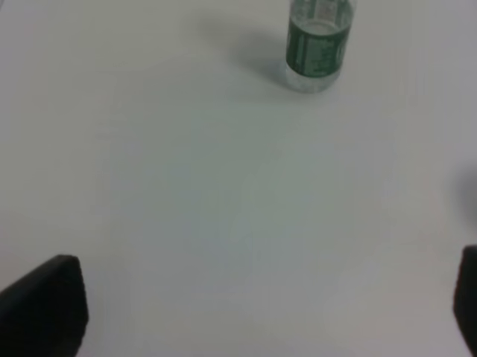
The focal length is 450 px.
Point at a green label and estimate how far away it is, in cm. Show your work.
Location: (315, 56)
Endpoints: (287, 47), (344, 53)
Size in pixels = √((344 - 287)² + (53 - 47)²) = 57 px
Physical size ≈ 4.6 cm
Distance from the camera = focal length × physical size / size in pixels = 450 × 4.6 / 57 = 36.3 cm
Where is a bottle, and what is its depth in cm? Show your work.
Location: (320, 22)
Endpoints: (287, 42), (345, 47)
Size in pixels = √((345 - 287)² + (47 - 42)²) = 58 px
Physical size ≈ 4.6 cm
Distance from the camera = focal length × physical size / size in pixels = 450 × 4.6 / 58 = 35.7 cm
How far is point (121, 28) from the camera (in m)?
0.44
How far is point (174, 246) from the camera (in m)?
0.33
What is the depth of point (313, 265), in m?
0.33
